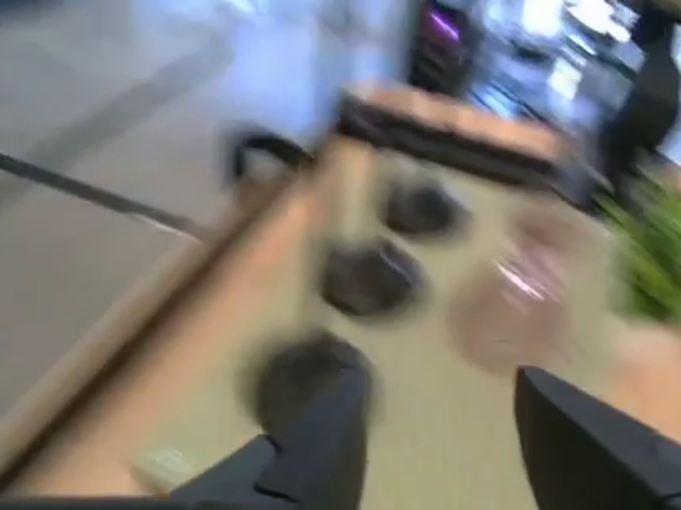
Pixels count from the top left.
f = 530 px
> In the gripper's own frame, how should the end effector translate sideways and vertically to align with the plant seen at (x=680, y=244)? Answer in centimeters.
21.0 cm to the right, 4.3 cm down.
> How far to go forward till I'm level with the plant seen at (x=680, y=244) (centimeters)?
30.8 cm.
